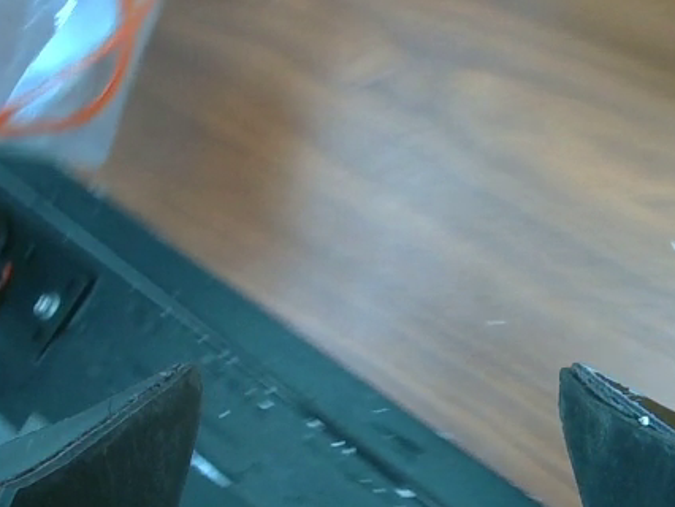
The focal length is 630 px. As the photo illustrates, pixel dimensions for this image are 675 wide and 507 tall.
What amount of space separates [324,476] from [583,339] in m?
0.168

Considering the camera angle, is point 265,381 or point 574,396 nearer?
point 574,396

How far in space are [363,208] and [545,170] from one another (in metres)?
0.112

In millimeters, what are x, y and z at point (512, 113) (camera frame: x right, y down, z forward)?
(106, -85, 378)

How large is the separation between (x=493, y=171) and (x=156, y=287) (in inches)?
9.14

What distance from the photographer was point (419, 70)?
0.405 meters

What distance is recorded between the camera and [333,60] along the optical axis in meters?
0.425

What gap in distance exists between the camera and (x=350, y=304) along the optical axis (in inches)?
14.97

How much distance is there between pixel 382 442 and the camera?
13.93 inches

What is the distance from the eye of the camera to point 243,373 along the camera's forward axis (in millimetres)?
389

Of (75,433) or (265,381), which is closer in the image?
(75,433)

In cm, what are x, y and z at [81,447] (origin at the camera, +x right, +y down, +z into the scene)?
(-3.8, 2.9, 9.4)

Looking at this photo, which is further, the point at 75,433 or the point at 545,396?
the point at 545,396

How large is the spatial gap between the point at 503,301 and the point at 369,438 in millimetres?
111

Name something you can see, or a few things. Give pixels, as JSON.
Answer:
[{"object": "bag", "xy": [43, 45]}]

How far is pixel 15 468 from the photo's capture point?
85 millimetres

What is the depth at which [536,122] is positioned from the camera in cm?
37.2

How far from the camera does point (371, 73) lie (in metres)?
0.414
